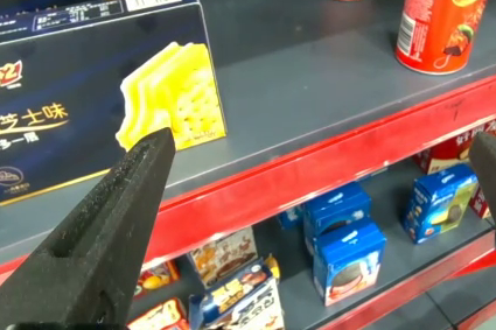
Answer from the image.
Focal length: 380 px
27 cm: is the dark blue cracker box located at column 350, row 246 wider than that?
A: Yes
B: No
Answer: B: No
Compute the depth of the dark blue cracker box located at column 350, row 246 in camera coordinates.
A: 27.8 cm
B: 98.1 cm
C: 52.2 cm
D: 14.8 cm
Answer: C: 52.2 cm
